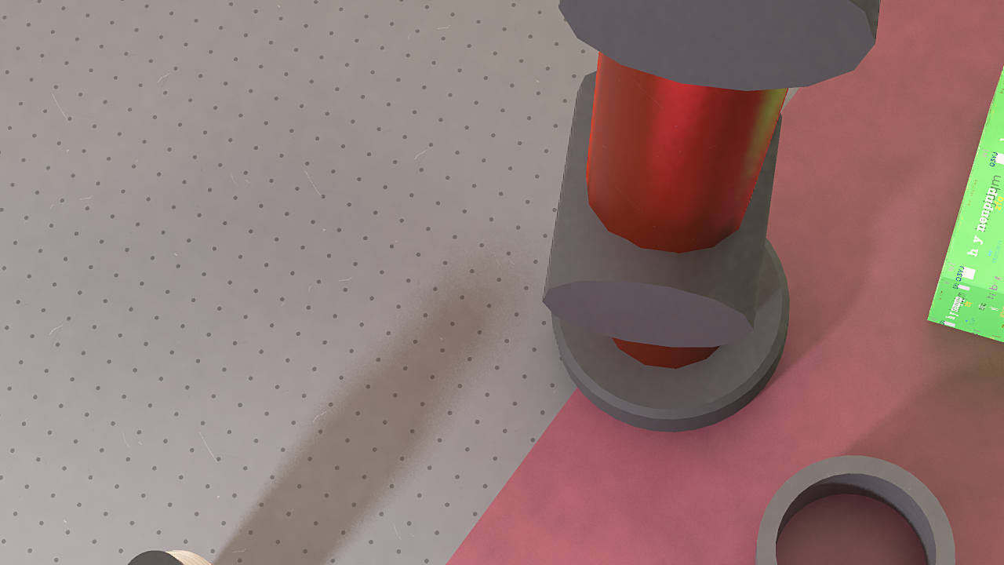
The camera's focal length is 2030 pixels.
> From the camera's point of view, is the point at (554, 265) more than 50 in away? Return a boolean.
False
> How far away does the point at (745, 214) sit from the point where this was shot? Answer in inches. Use a full sentence.
The distance between the lens and the point at (745, 214) is 34.1 in.
> Would the point at (782, 344) be more than 90 in from the camera in this shot? Return a boolean.
False
> How far off is the point at (554, 265) from the point at (93, 408)? Answer in inches. Use a full sentence.
The 3D distance between the point at (93, 408) and the point at (554, 265) comes to 12.8 in.
> depth from camera for the point at (922, 537)
Answer in inches. Use a full sentence.
The distance between the camera and the point at (922, 537) comes out to 39.6 in.
> What's the z-distance of the point at (93, 408) from the camera? Answer in inches. Use a full sentence.
From the lens, the point at (93, 408) is about 42.5 in away.
